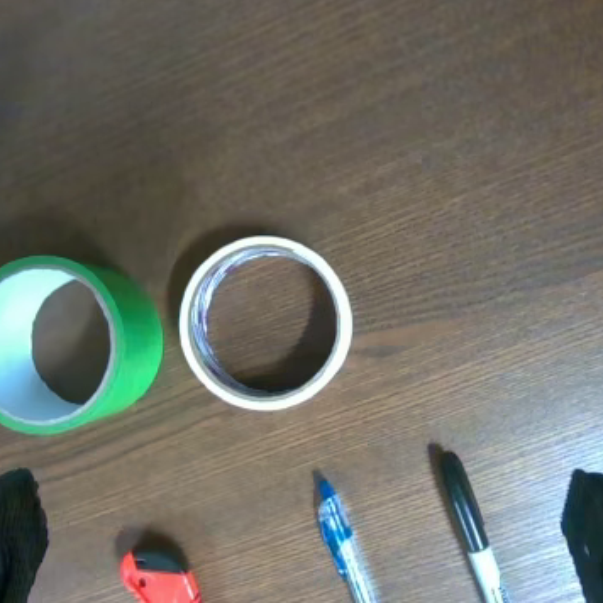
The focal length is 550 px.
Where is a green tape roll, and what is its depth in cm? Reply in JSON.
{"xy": [21, 402], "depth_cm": 29.1}
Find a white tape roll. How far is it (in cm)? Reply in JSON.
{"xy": [254, 248], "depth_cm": 29.3}
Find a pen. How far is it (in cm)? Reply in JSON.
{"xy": [454, 478], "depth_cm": 28.9}
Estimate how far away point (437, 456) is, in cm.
29.6
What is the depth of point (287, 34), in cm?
32.0
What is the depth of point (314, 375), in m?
0.307
